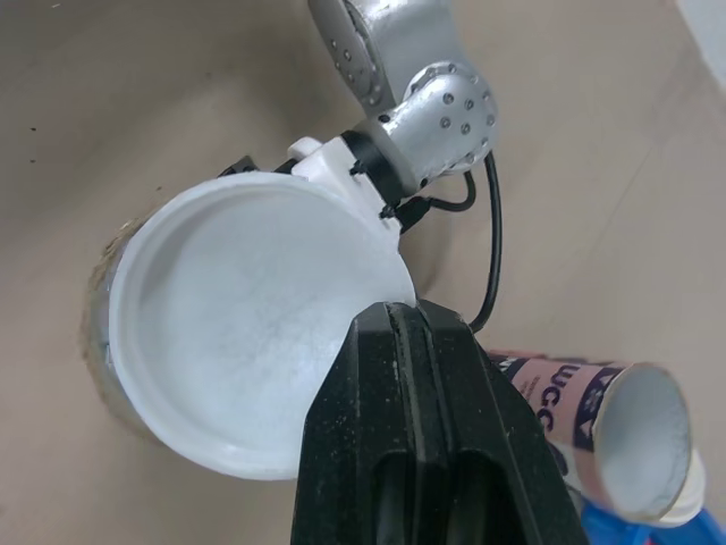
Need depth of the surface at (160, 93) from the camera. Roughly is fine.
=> 23cm
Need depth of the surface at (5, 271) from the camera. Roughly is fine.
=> 20cm
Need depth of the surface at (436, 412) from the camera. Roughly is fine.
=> 6cm
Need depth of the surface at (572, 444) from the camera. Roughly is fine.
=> 18cm
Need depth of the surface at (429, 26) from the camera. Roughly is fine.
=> 20cm
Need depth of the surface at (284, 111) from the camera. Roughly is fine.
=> 26cm
